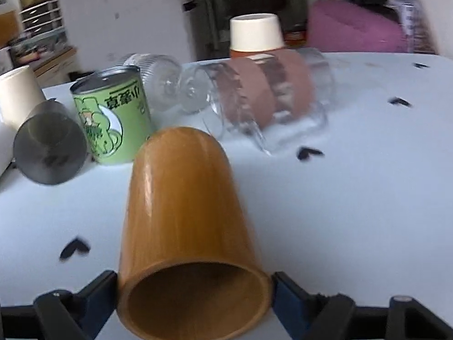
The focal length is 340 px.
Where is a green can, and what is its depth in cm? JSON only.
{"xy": [110, 98], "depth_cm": 28.1}
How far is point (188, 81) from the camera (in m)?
0.359
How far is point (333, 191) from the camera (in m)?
0.236
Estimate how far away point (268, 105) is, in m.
0.289
